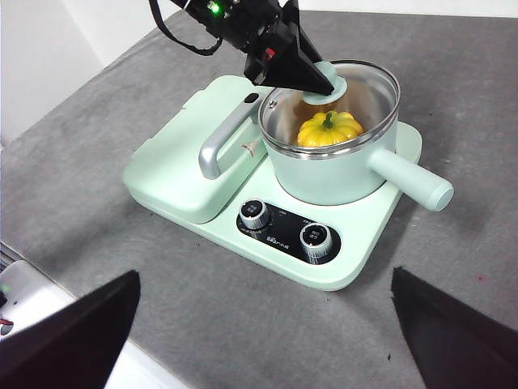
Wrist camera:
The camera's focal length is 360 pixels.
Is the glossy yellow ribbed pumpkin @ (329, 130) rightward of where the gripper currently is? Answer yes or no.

Yes

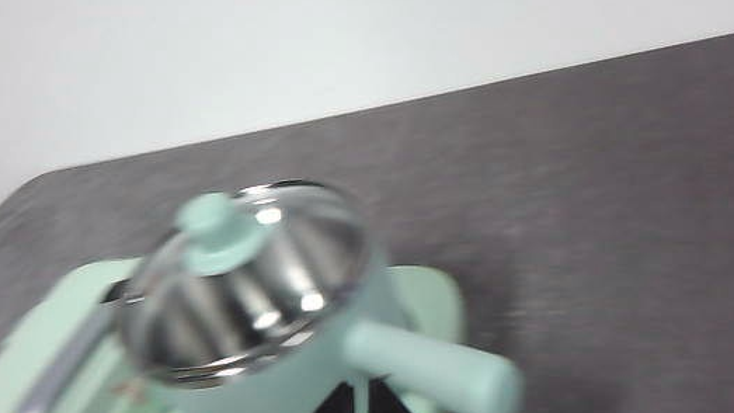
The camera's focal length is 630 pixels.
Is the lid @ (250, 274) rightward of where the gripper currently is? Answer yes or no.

No

